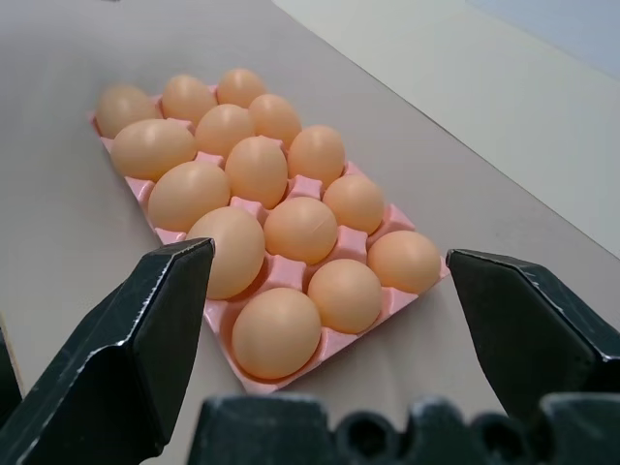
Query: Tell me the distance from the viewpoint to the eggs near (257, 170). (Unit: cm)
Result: 23.3 cm
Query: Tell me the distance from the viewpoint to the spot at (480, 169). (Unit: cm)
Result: 35.0 cm
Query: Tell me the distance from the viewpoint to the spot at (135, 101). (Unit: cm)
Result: 27.1 cm
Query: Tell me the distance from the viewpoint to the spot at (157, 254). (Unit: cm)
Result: 7.7 cm
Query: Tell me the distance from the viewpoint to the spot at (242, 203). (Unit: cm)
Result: 22.3 cm
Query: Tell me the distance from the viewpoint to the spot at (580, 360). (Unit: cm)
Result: 5.9 cm
